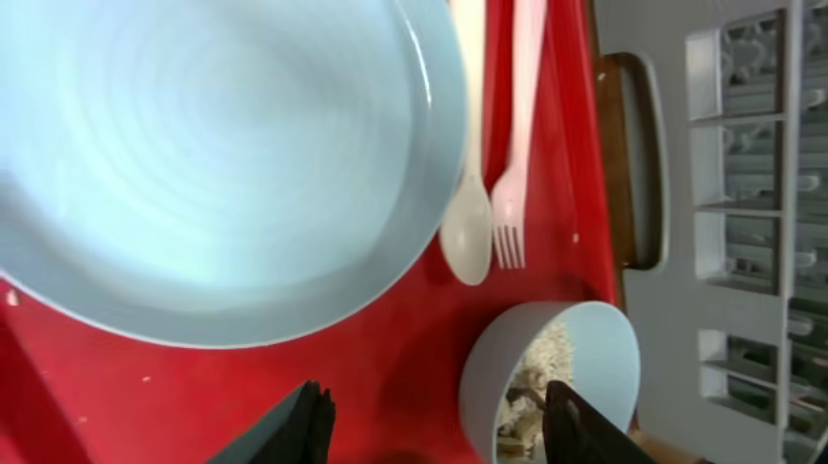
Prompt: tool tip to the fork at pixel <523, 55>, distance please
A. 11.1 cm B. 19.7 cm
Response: B.

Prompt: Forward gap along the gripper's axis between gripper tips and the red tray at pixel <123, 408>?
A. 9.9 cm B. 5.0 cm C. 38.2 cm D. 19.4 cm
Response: B.

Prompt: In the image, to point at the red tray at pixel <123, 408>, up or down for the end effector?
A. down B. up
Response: A.

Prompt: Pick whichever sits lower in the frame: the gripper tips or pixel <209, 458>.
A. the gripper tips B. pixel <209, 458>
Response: B.

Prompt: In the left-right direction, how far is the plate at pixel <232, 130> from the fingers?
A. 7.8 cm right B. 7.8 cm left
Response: B.

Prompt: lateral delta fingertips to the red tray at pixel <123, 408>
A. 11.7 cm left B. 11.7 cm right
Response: A.

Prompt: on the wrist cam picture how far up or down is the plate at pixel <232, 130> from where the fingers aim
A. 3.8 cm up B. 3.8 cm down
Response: A.

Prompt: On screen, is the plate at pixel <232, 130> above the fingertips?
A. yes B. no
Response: A.

